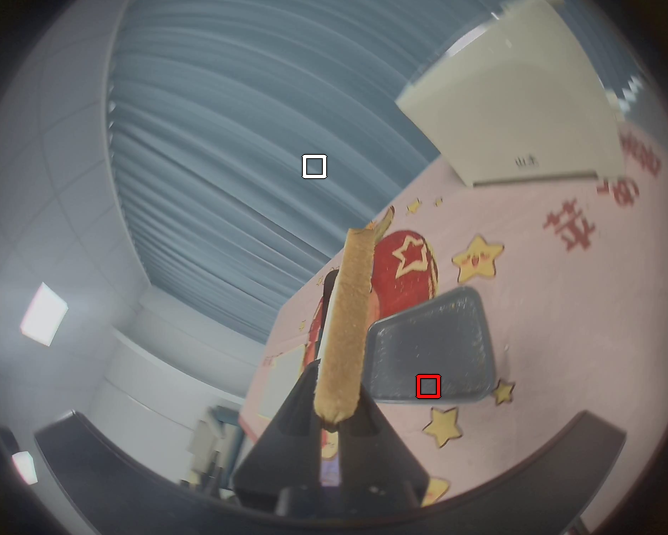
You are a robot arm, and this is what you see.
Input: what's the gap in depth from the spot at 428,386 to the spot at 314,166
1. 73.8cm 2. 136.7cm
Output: 1.
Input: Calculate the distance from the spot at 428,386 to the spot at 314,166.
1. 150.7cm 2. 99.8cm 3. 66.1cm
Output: 2.
